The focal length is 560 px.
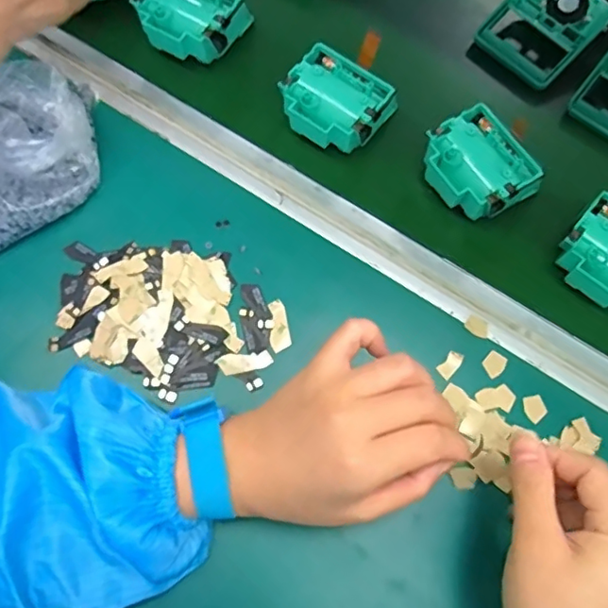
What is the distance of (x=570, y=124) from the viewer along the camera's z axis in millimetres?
476

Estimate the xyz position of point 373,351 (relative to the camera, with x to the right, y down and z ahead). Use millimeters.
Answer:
(39, 27, 321)

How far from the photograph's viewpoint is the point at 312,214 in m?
0.433

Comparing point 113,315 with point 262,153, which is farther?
point 262,153

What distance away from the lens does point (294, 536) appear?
14.33 inches

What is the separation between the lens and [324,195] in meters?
0.446

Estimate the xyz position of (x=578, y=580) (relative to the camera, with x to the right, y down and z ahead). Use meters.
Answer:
(0.133, 0.134, 0.273)

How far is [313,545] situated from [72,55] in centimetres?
44.2

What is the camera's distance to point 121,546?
28.9 cm

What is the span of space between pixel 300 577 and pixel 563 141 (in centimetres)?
39.5

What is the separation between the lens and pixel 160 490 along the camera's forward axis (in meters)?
0.305

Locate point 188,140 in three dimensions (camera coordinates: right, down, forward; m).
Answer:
(-0.093, -0.131, 0.451)

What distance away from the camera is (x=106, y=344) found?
0.388 meters

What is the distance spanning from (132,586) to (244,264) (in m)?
0.218

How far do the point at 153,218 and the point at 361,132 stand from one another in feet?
0.562

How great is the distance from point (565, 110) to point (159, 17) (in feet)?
1.139

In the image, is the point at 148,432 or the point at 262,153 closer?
the point at 148,432

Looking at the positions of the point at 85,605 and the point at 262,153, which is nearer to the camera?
the point at 85,605

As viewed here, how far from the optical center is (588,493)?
0.297 meters

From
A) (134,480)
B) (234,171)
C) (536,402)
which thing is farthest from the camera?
(234,171)

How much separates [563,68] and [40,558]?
0.523m

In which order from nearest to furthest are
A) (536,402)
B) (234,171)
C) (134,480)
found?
(134,480) < (536,402) < (234,171)

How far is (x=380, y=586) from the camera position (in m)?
0.352
